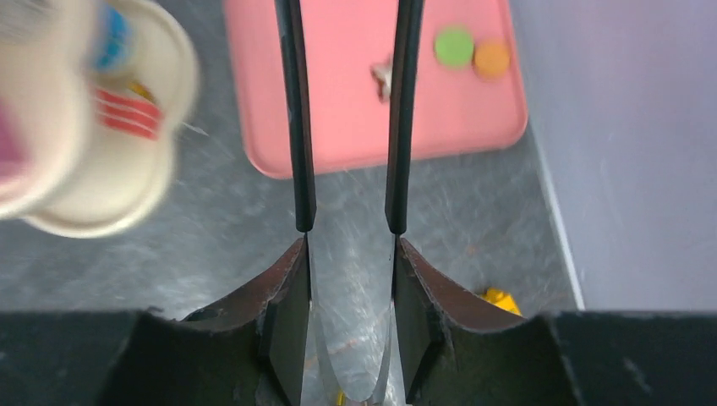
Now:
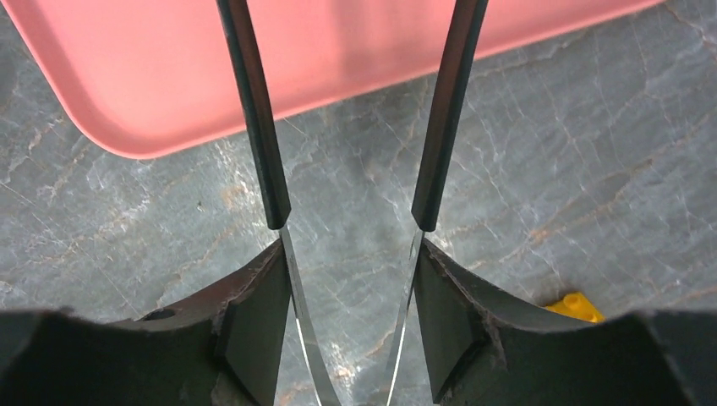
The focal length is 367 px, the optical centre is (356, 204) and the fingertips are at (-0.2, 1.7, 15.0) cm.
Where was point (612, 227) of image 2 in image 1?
[507, 250]
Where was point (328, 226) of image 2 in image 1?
[359, 231]
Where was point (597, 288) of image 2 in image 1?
[505, 288]
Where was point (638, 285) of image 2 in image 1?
[526, 288]
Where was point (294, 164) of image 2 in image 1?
[347, 194]
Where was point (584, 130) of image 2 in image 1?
[488, 197]
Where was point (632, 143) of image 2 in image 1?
[509, 205]
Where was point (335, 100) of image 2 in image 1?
[373, 165]
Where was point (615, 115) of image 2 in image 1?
[501, 191]
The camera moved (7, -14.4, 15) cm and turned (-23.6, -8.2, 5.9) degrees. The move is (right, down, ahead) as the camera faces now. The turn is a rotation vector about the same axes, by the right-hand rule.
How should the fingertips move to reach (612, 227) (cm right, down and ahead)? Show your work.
Match in image 1: (507, 250)
Lens distortion: small
Without the rotation = (507, 250) rotated by (23.6, 8.2, -5.9) degrees = (578, 72)
Disparity in y = 72 − 227 = -155 px
Pixels from centre = 72 − 204 = -132 px
Depth = (focal length × move down − pixels from centre × move ahead) / disparity = (367 × (-14.4) − (-132) × 15) / (-155) = (-5284.8 − (-1980)) / (-155) = -3304.8 / (-155) = 21.3 cm
Right of the camera ≈ 15.0 cm
Down from the camera ≈ 1.4 cm
From the fingertips = (right, down, depth) − fingertips = (15.0, 1.4, 21.3) − (-0.2, 1.7, 15.0) = (15.2, -0.3, 6.3) cm
Would closing now pinch that exact spot? no
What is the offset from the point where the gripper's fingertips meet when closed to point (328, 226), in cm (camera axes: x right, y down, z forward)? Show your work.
Match in image 1: (359, 231)
Lens distortion: small
Without the rotation = (359, 231) rotated by (23.6, 8.2, -5.9) degrees = (409, 71)
Disparity in y = 71 − 226 = -155 px
Pixels from centre = 71 − 204 = -133 px
Depth = (focal length × move down − pixels from centre × move ahead) / disparity = (367 × (-14.4) − (-133) × 15) / (-155) = (-5284.8 − (-1995)) / (-155) = -3289.8 / (-155) = 21.2 cm
Right of the camera = (x − centre x) × depth / focal length = (328 − 356) × 21.2 / 367 = -1.6 cm
Down from the camera = (y − centre y) × depth / focal length = (226 − 204) × 21.2 / 367 = 1.3 cm
From the fingertips = (right, down, depth) − fingertips = (-1.6, 1.3, 21.2) − (-0.2, 1.7, 15.0) = (-1.4, -0.4, 6.2) cm
Would closing now pinch that exact spot? no
